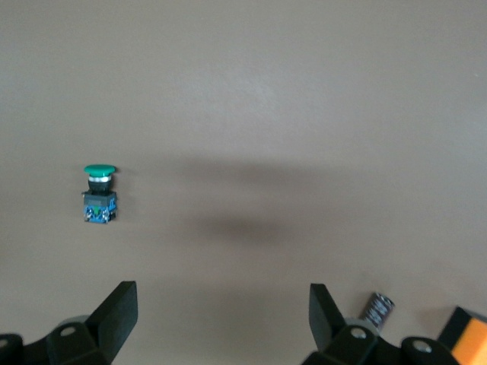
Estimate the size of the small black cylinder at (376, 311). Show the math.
Actual size ~ 4.4 cm
Edges: (370, 322), (385, 296)
Size in the image = sqrt((385 - 370)**2 + (322 - 296)**2) = 30 px
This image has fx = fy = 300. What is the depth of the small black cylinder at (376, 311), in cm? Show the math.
Depth = focal length * actual size / size in the image = 300 * 4.4 / 30 = 44.0 cm
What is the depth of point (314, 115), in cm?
40.2
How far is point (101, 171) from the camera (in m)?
0.39
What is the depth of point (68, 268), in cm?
45.1
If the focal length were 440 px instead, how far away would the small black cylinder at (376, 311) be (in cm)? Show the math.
Depth = focal length * actual size / size in the image = 440 * 4.4 / 30 = 64.5 cm
